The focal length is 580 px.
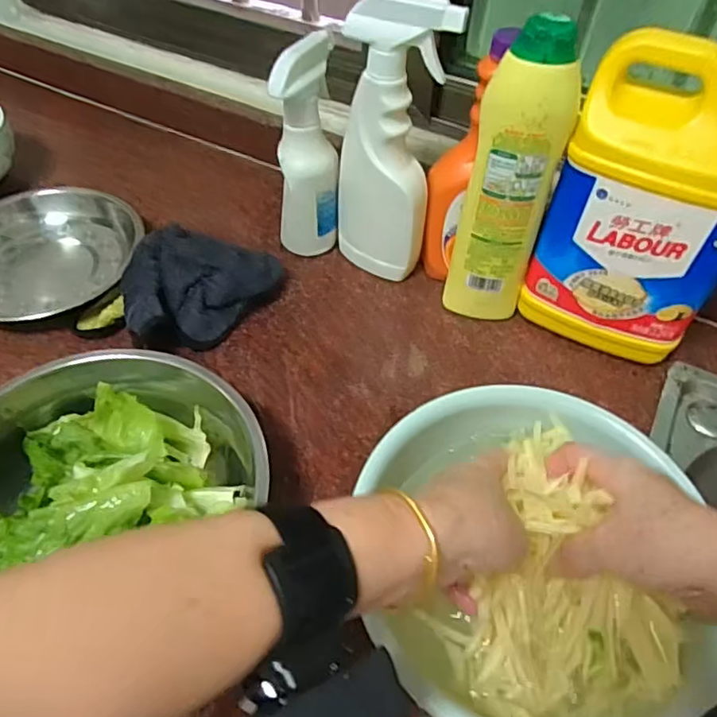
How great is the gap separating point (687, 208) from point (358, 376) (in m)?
0.286

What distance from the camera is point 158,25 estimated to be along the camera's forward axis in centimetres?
72.7

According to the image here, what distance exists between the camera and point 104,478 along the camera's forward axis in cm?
37.0

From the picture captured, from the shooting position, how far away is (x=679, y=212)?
1.352 ft

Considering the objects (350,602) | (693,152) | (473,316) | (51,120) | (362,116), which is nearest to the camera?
(350,602)

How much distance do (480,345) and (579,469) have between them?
218 mm

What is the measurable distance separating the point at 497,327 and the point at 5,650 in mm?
483

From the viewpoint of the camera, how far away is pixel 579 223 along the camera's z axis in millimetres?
458

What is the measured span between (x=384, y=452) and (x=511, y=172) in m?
0.231

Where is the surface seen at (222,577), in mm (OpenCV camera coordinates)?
(-45, 73, 194)

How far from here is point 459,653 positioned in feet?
1.146

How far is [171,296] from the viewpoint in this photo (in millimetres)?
520

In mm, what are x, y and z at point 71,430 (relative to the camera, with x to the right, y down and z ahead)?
(-213, 53, 432)

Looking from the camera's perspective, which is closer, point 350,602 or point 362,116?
point 350,602

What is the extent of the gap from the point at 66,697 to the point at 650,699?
0.967ft

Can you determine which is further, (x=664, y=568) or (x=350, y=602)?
(x=664, y=568)

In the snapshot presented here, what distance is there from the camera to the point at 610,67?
0.400m

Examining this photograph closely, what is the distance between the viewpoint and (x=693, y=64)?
1.247 ft

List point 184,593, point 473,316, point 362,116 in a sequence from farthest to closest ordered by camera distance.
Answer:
point 473,316 > point 362,116 > point 184,593

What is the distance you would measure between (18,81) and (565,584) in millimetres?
953

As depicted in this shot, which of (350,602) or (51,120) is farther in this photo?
(51,120)

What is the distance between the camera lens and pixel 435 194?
53.5 cm

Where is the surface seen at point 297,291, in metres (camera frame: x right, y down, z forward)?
(-0.061, -0.067, 0.584)
